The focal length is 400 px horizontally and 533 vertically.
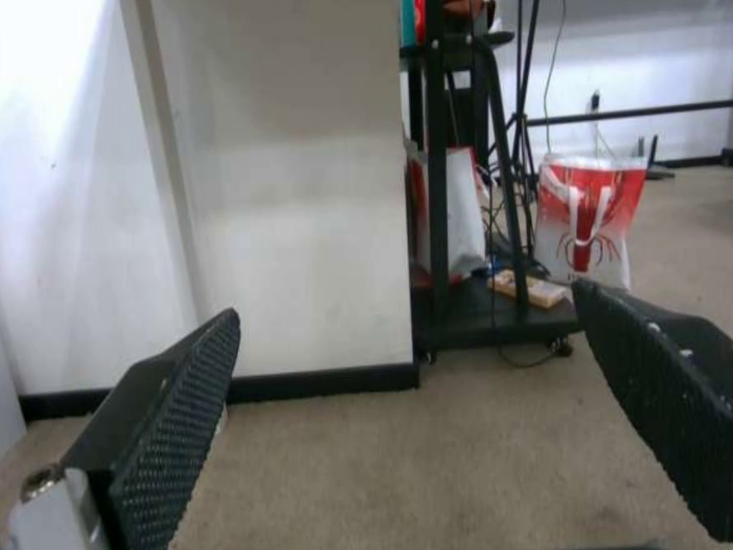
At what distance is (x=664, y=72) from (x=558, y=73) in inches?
29.02

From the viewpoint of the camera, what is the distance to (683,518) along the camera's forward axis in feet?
1.929

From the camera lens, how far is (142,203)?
2.766ft

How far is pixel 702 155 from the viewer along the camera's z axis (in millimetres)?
2836

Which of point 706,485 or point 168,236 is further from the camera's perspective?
point 168,236

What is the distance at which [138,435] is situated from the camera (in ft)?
0.235

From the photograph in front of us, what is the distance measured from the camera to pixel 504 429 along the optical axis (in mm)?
794

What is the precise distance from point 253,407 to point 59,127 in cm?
58.8

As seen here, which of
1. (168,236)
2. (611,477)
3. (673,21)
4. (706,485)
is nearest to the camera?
(706,485)

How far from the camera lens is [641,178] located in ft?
3.863

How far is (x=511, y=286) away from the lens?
1102 mm

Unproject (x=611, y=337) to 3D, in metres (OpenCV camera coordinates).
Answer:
(0.063, 0.012, 0.101)

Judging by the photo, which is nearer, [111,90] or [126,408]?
[126,408]

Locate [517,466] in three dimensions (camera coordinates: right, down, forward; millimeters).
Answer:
(270, 255, 708)

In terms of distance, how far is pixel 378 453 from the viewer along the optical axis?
769 millimetres

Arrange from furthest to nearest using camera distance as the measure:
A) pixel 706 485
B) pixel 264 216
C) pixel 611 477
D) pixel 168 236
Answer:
pixel 264 216 > pixel 168 236 > pixel 611 477 > pixel 706 485

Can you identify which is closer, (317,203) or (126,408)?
(126,408)

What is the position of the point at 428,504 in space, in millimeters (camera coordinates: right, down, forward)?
(104, 283, 661)

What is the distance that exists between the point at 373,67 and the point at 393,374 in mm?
498

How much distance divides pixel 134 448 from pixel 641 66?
348.1cm

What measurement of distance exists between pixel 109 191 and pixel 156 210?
99 millimetres

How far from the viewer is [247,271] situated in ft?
2.882

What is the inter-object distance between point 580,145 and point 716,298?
6.195 ft
